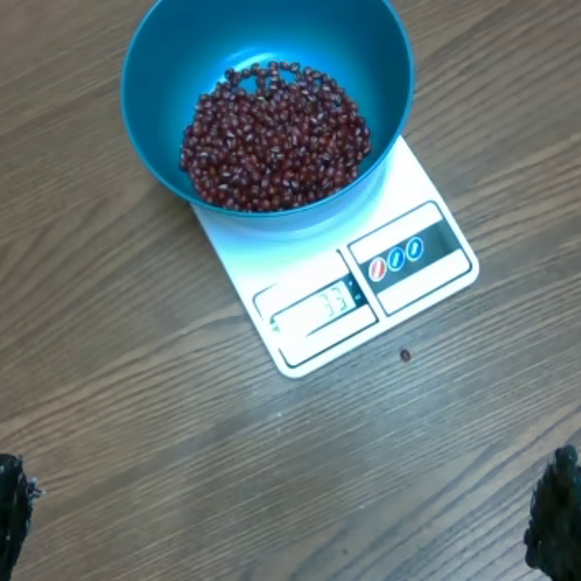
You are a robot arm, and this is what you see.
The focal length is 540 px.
Question: Does the hand's line of travel pass the bright-blue bowl @ column 201, row 38 at a distance of 4 cm or less? True or false?
Answer: false

Question: In the left-right direction, how far is the white scale @ column 338, row 272 from the fingers? Report lengths in centimeters.
Answer: right: 3.2 cm

Question: How far ahead of the fingertips, along the gripper's axis, is the white scale @ column 338, row 272? Report lengths in centimeters.
Answer: approximately 26.1 cm

Question: How far from the camera would you say the bright-blue bowl @ column 201, row 38 is? Report lengths in centimeters.
Answer: approximately 35.4 cm

